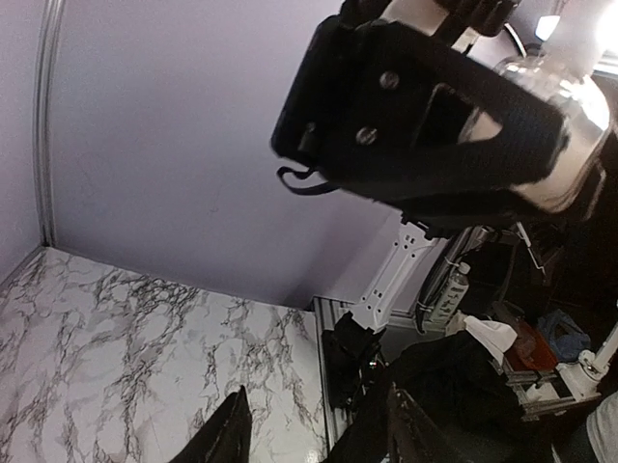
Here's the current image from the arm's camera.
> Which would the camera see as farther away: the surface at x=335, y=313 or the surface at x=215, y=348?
The surface at x=335, y=313.
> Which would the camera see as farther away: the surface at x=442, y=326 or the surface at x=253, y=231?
The surface at x=442, y=326.
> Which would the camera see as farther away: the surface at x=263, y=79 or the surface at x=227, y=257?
The surface at x=227, y=257.
